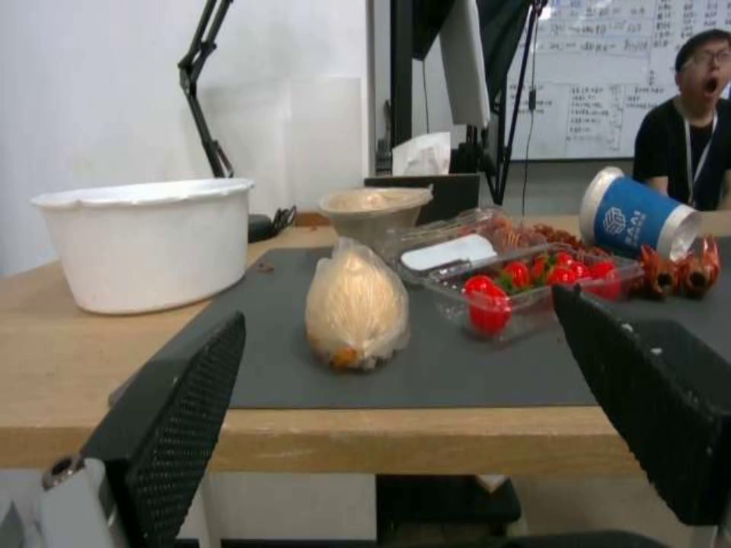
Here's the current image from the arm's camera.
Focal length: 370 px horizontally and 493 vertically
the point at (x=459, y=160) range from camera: 2.316 m.
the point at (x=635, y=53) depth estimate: 2.344 m.
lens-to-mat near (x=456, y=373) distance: 0.263 m.
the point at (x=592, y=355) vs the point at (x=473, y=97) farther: The point at (x=473, y=97).
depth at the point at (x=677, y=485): 0.073 m.
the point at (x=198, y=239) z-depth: 0.390 m.
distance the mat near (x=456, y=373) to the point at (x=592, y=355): 0.168 m.
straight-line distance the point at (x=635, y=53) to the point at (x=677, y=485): 3.029 m.
